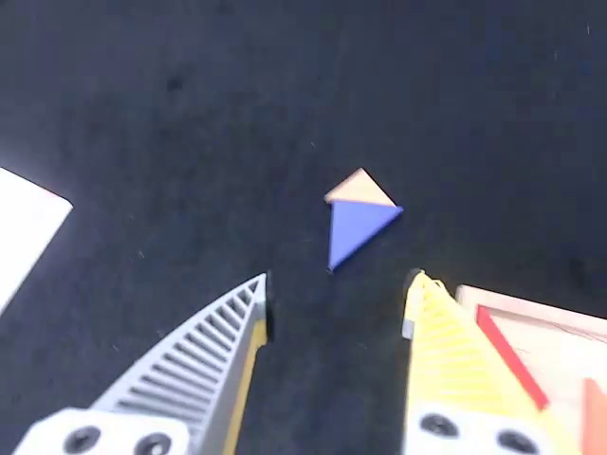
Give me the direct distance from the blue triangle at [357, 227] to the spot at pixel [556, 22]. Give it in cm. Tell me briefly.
Looks like 25.6 cm.

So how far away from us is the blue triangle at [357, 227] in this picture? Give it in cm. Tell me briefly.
Roughly 29.3 cm.

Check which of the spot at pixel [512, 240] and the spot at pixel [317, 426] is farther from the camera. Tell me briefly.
Looks like the spot at pixel [512, 240].

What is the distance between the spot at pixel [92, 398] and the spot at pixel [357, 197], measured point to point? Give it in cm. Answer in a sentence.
It comes to 21.0 cm.

